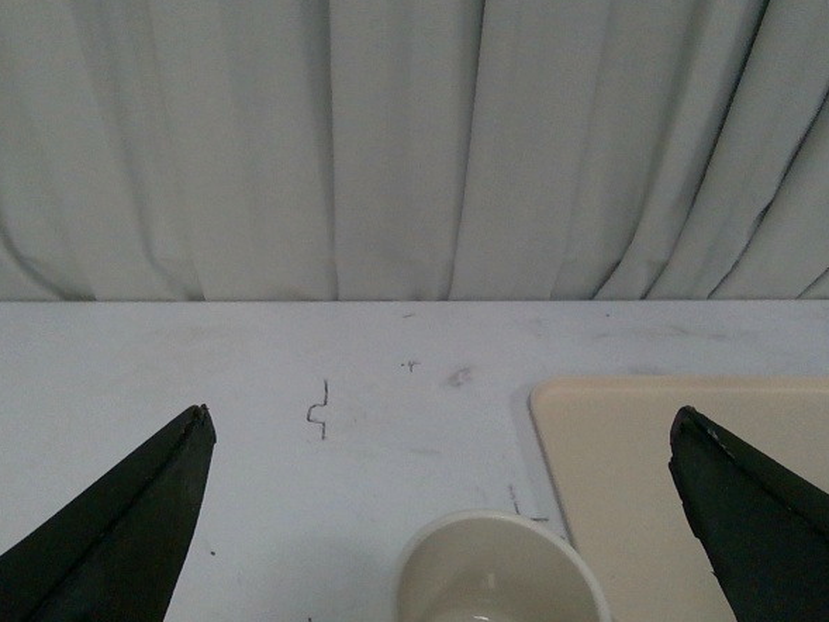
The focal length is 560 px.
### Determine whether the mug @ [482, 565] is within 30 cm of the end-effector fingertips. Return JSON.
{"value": true}

